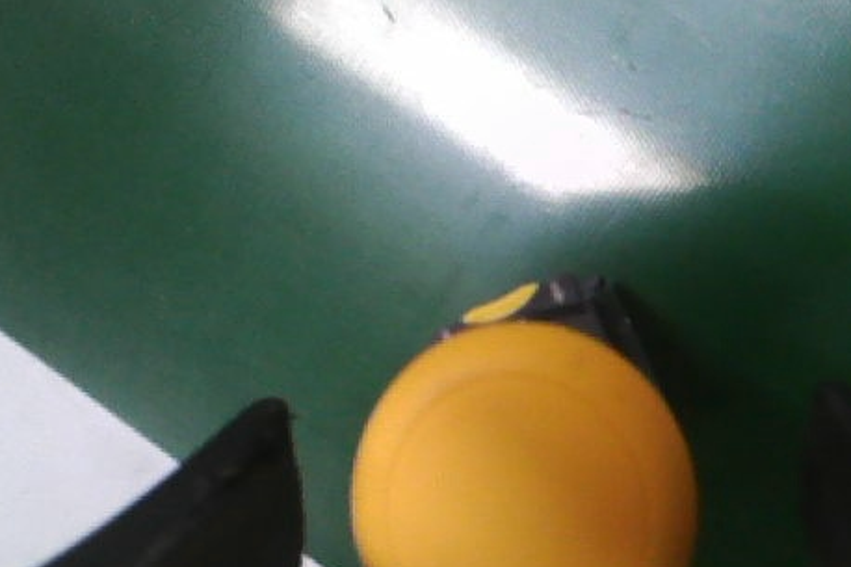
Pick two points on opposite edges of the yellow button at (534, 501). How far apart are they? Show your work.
True size ≈ 3.9 cm
Edges: (352, 501), (695, 501)
Size in pixels = 695 - 352 = 343 px
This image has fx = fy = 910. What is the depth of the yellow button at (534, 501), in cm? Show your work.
Depth = focal length * true size / size in pixels = 910 * 3.9 / 343 = 10.3 cm
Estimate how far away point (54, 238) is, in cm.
18.6
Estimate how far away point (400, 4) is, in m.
0.18
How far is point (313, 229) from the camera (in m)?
0.18
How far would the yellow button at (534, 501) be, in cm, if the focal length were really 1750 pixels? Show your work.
Depth = focal length * true size / size in pixels = 1750 * 3.9 / 343 = 19.9 cm
